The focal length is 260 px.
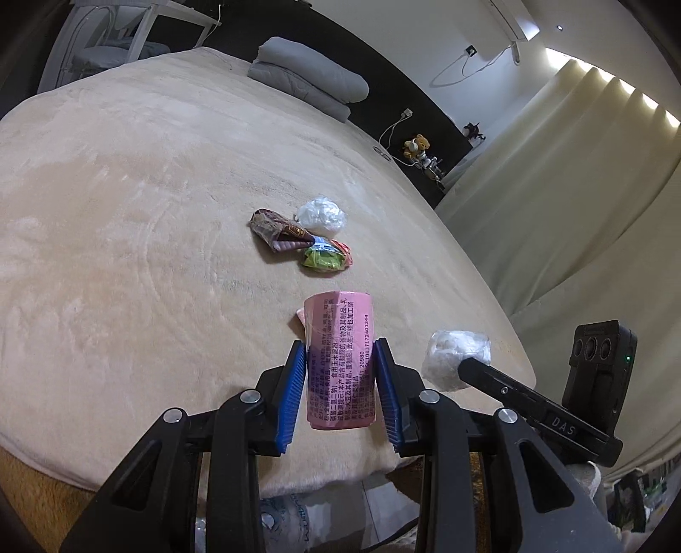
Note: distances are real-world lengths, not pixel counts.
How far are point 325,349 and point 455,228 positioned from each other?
6.577 feet

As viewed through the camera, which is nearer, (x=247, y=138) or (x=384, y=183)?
(x=247, y=138)

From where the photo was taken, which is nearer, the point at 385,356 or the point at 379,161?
the point at 385,356

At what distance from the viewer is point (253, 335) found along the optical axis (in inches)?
8.14

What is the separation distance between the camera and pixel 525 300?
4.000ft

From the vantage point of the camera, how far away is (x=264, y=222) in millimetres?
266

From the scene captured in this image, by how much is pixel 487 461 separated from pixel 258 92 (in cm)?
108.8

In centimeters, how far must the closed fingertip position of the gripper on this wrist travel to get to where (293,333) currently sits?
11.5

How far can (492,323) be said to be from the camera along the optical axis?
0.679m

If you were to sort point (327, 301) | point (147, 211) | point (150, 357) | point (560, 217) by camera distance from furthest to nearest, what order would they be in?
point (560, 217), point (147, 211), point (150, 357), point (327, 301)

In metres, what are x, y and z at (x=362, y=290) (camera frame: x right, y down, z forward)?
(0.027, 0.010, 0.325)

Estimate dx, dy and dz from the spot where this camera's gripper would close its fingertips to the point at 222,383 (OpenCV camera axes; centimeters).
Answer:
(-8.5, 3.8, 3.4)

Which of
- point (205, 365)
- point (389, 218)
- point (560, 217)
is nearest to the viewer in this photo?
point (205, 365)

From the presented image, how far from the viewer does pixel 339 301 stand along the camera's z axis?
11.4cm

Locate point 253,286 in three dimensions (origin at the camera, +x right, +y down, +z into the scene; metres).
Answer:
(-0.081, 0.003, 0.236)

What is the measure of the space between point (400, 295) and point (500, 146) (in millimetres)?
2044

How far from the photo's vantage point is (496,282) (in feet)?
4.631

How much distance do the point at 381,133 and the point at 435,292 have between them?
5.839 ft

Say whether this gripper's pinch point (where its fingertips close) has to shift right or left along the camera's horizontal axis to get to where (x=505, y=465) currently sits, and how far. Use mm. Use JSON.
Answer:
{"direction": "right", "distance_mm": 43}

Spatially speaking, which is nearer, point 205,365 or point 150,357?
point 150,357

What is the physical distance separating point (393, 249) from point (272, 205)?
25.1cm

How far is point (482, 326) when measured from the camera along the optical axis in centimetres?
59.8

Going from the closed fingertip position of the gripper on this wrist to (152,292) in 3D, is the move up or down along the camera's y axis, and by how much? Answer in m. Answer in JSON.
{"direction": "up", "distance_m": 0.027}

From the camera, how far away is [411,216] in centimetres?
78.2

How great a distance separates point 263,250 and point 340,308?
0.183 metres

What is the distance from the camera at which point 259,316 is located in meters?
0.222

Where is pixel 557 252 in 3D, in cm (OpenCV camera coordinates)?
(123.0, -17.6, 111.4)
